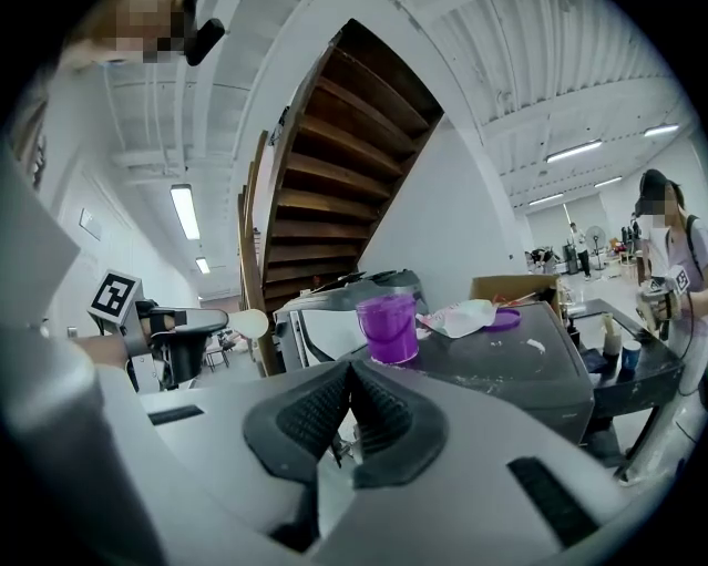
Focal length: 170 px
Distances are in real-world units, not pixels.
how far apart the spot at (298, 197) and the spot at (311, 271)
~0.95 m
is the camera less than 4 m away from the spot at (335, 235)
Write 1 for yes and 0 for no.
1
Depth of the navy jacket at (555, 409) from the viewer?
I can't spot any navy jacket.
